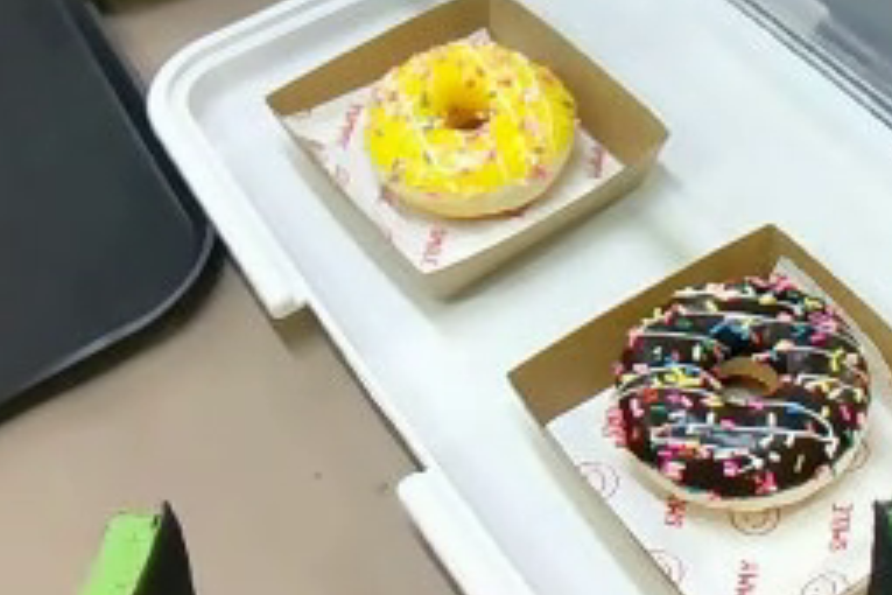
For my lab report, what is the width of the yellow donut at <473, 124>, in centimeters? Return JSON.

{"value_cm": 9.3}

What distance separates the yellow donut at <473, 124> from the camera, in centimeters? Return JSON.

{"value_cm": 56.7}

